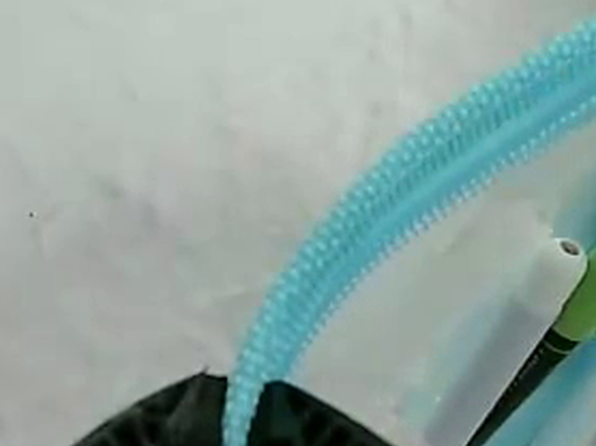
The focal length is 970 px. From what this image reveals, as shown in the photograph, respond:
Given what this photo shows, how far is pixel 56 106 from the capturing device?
0.327m

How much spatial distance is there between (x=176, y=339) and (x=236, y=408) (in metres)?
0.182

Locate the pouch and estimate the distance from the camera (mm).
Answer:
(556,166), 301 mm

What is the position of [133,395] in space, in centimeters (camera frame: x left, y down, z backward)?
(5.2, 5.5, -30.7)

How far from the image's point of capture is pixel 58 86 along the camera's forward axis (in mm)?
328

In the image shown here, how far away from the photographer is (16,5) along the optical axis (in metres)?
0.334

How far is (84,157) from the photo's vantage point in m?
0.323

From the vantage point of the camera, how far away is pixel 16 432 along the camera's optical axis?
1.008ft

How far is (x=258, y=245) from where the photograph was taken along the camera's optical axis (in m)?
0.314

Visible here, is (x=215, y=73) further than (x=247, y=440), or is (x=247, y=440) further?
(x=215, y=73)

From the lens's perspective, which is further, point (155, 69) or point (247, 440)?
point (155, 69)

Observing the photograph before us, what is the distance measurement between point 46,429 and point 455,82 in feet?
0.570

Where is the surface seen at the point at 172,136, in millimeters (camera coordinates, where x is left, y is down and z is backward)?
(42, -29, -322)

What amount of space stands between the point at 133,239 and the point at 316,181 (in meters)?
0.063

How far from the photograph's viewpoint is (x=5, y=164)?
324 millimetres

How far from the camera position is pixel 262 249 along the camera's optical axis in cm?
31.3

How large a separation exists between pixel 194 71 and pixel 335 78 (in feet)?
0.155

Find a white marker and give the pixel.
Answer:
(502,329)
